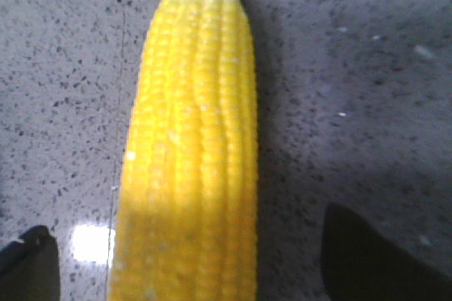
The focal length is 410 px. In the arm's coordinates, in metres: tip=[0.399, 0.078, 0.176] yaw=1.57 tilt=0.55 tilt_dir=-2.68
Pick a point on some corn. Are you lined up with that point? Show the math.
Corn: at (183, 278)
Where the gripper would land: (202, 248)
Gap right in the image: about -0.006 m
Gap up in the image: about -0.008 m
Image right, in the arm's axes = (cos(yaw), sin(yaw)) = (cos(1.57), sin(1.57)) = (0.001, 1.000)
Image up, in the arm's axes = (-sin(yaw), cos(yaw)) = (-1.000, 0.001)
Move = gap right * image right + gap up * image up = -0.006 * (0.001, 1.000) + (-0.008) * (-1.000, 0.001) = (0.008, -0.006) m
New position = tip + move = (0.399, 0.078) + (0.008, -0.006) = (0.407, 0.072) m
Distance to move = sqrt(0.008^2 + (-0.006)^2) = 0.010 m
Lined up (within 0.02 m)? 0.010 < 0.02, so yes
